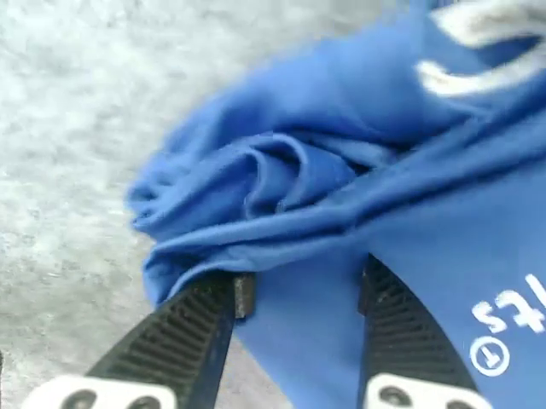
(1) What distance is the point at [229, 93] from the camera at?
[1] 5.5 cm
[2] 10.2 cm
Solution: 2
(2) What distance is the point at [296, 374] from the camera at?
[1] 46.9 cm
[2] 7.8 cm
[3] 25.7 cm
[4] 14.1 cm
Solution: 4
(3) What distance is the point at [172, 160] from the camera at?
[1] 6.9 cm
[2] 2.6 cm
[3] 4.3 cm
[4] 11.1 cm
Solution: 4
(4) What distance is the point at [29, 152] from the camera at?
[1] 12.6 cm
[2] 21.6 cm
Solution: 1
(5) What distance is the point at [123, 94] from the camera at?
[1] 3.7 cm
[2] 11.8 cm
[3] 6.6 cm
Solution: 2
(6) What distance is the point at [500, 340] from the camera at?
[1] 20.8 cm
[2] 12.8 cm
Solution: 2
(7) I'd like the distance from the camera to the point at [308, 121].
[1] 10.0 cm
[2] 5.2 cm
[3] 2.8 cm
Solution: 1
